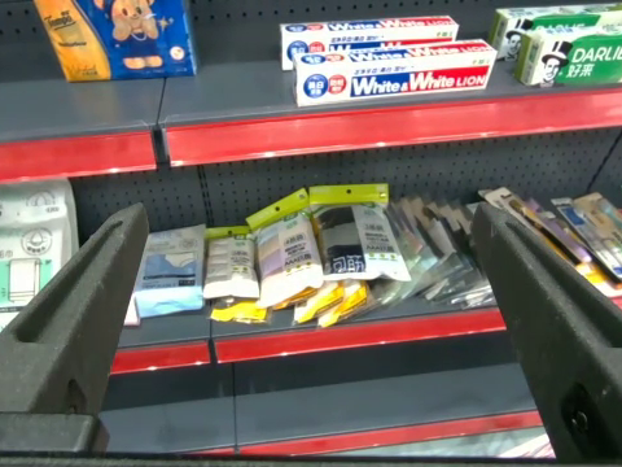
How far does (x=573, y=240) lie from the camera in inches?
34.81

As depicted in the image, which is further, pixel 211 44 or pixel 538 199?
pixel 538 199

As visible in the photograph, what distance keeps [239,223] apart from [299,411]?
0.467 meters

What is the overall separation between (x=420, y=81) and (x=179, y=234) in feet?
1.792

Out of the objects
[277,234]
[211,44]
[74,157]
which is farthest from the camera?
[277,234]

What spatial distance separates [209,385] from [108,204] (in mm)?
516

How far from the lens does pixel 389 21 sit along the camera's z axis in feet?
1.692

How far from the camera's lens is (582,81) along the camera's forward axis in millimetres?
489

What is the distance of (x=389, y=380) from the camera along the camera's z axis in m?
1.057

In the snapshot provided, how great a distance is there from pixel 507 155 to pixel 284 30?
23.78 inches

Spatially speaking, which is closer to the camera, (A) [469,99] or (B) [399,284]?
(A) [469,99]

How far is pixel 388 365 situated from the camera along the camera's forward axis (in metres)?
1.085

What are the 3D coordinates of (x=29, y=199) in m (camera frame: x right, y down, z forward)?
(-0.509, -0.062, 0.727)

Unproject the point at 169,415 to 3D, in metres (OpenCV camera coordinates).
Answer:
(-0.337, 0.430, 0.984)

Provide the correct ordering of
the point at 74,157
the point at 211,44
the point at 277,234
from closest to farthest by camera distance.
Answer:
the point at 74,157
the point at 211,44
the point at 277,234

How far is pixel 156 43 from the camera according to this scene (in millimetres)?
473

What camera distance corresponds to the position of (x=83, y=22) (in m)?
0.446

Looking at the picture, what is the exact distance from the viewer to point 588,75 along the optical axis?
1.600 feet

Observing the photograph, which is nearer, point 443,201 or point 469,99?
point 469,99

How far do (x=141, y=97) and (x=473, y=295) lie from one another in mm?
604

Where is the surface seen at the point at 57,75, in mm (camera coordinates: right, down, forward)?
(-317, -197, 507)

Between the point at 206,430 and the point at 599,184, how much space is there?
1046mm

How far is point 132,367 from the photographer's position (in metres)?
0.692
